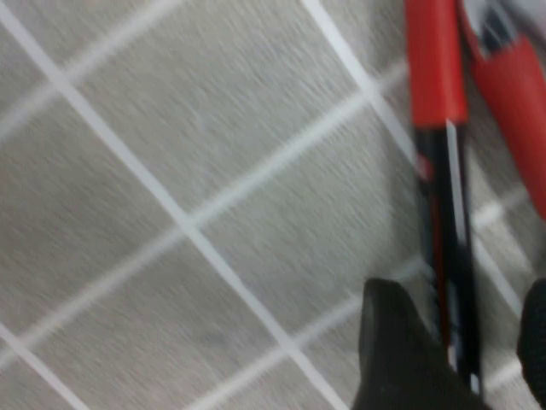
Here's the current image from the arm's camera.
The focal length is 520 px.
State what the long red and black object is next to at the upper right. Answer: It is next to another red object with a metallic-looking part.
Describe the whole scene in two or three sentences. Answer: A grey surface marked with white grid lines fills most of the view. On the right is a long, slim object that is red at the top and shiny black below, with another red item partly visible beside it. Two dark gripper fingertips reach in from the bottom right.
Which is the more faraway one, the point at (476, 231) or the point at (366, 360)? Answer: point at (476, 231)
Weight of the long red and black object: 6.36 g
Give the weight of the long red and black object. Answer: 6.36 g
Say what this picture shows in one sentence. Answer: A long, thin object with a red section and a glossy black section is seen close up over a grey surface with a white grid, with dark gripper fingers at the lower right.
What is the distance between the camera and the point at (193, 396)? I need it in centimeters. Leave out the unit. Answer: 12.1
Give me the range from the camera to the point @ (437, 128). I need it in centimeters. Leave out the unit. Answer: 10.1
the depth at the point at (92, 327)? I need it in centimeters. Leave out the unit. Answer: 11.6
